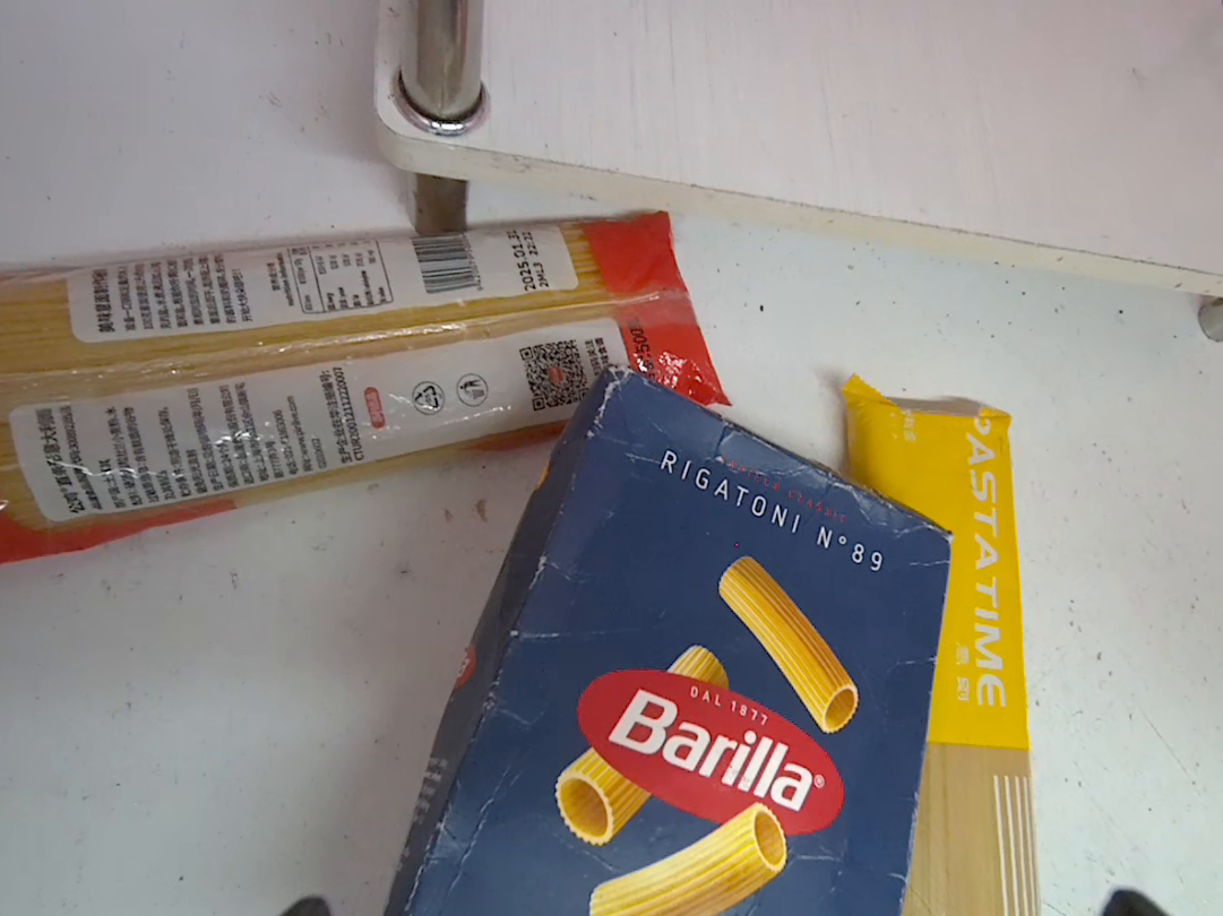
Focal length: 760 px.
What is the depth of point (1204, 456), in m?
0.44
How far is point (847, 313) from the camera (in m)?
0.38
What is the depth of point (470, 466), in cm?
29.4
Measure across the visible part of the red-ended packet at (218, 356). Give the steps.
Physical size ≈ 8.0 cm
Opposite edges: (200, 254), (245, 501)
Apparent size = √((245 − 200)² + (501 − 254)²) = 251 px
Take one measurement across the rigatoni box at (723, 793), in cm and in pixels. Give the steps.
Physical size ≈ 14.6 cm
Opposite edges: (438, 731), (910, 835)
Apparent size = √((910 − 438)² + (835 − 731)²) = 483 px
